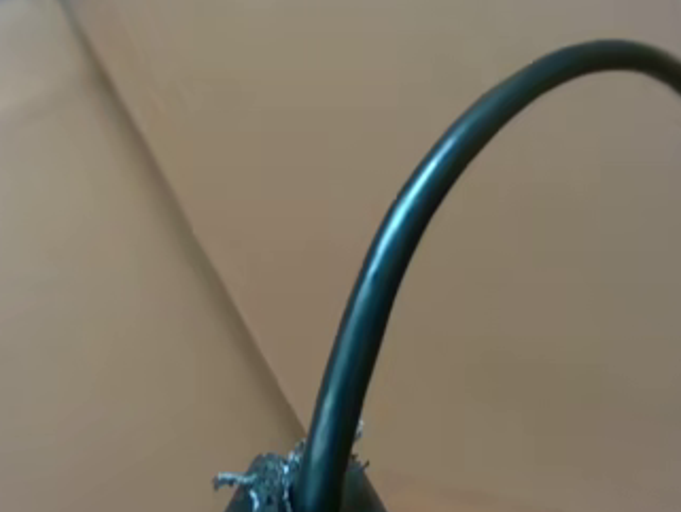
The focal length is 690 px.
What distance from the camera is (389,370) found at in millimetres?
844

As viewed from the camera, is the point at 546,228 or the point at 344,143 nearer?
the point at 546,228

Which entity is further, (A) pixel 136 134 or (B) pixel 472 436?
(A) pixel 136 134

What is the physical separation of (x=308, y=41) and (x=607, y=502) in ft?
1.83

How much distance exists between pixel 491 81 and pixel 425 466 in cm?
55.8

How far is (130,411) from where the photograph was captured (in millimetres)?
962

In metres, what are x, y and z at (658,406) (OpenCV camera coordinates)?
(0.279, 0.132, 0.611)

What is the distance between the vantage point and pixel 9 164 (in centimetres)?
85.9

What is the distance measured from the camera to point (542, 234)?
23.10 inches

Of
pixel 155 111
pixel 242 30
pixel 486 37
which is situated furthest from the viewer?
pixel 155 111

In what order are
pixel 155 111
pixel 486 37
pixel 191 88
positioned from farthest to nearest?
pixel 155 111 → pixel 191 88 → pixel 486 37

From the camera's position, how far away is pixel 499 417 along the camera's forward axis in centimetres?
76.1

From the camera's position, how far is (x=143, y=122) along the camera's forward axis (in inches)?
34.90

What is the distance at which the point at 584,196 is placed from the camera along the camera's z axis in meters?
0.54

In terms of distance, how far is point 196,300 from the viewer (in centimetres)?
103.8

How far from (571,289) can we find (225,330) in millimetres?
612

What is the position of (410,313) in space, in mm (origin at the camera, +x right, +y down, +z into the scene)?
(76, 62, 756)

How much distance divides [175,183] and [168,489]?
1.447 ft

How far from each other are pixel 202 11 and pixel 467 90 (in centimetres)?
30.9

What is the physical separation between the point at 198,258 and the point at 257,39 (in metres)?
0.45

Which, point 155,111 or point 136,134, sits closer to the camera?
point 155,111

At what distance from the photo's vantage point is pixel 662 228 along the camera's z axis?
515mm

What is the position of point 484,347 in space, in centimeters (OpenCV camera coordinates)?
(14.8, 9.3, 71.2)
